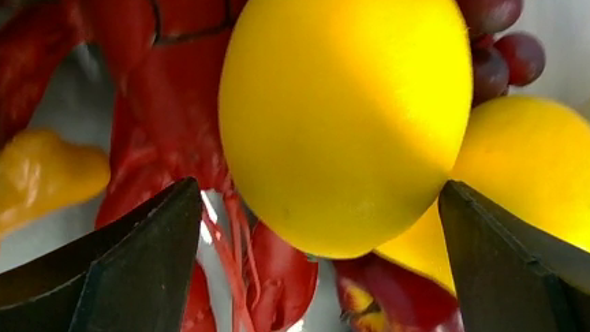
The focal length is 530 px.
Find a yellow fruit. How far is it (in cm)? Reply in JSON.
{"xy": [346, 86], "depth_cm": 12.3}
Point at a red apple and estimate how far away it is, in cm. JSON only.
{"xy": [400, 312], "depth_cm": 20.9}
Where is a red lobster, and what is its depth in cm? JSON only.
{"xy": [160, 4], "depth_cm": 14.3}
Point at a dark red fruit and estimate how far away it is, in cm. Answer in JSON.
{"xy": [522, 49], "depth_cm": 19.5}
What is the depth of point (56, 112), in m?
0.179
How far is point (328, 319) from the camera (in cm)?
26.9
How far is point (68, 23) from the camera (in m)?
0.156
